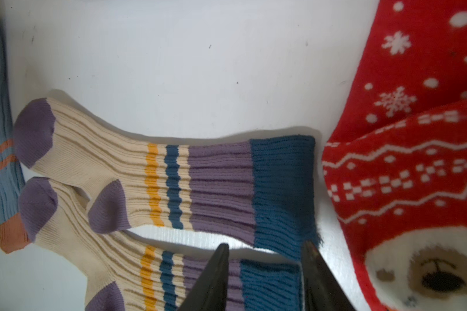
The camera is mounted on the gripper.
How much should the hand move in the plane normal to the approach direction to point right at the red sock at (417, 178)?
Right by 75 millimeters; up by 33 millimeters.
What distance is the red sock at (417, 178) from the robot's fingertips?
83 millimeters.
